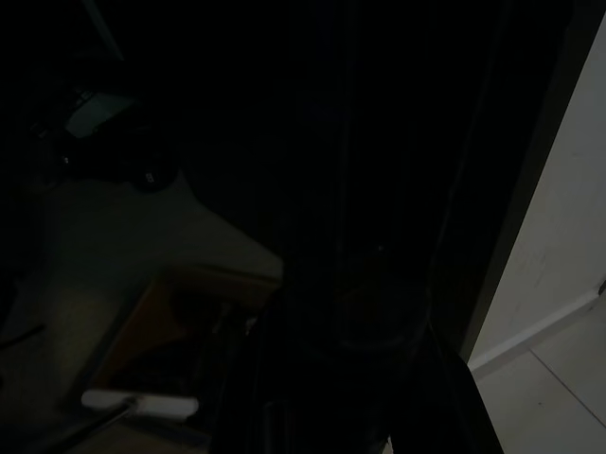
In this photo, of pixel (x=226, y=302) and pixel (x=552, y=177), the more distant one is pixel (x=226, y=302).
In the comparison between pixel (x=553, y=335) and pixel (x=551, y=249), the closer to the camera is pixel (x=551, y=249).
Seen from the camera, pixel (x=69, y=315) lies at a depth of 0.97 meters.
Seen from the camera, of pixel (x=502, y=272) and pixel (x=31, y=430) the further one is pixel (x=31, y=430).
Between pixel (x=502, y=272) and pixel (x=552, y=177), the distance is 0.17 meters.
Pixel (x=551, y=249) and pixel (x=69, y=315) sit about 1.07 meters from each other.
Pixel (x=553, y=335) and pixel (x=226, y=302) sit about 0.71 meters from each other.
